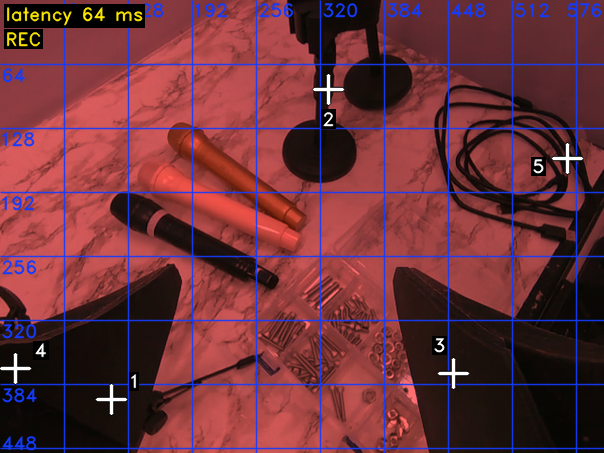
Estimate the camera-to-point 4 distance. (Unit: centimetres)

6.3 centimeters

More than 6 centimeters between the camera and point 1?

yes

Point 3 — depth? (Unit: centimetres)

9.4 centimeters

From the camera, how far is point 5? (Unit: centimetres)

55.5 centimeters

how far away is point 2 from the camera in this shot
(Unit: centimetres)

44.1 centimeters

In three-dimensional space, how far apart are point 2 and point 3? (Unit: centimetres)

40.4 centimeters

